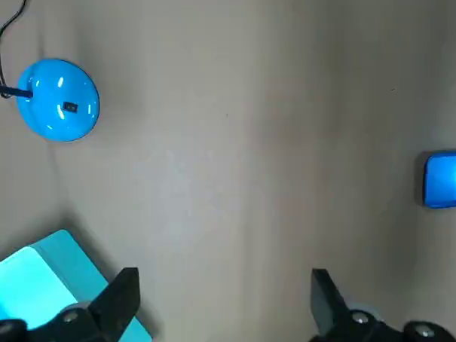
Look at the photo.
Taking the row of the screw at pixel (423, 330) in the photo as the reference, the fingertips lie above it.
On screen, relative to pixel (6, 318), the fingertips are higher.
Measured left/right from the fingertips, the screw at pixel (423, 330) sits 0.065 m to the right.
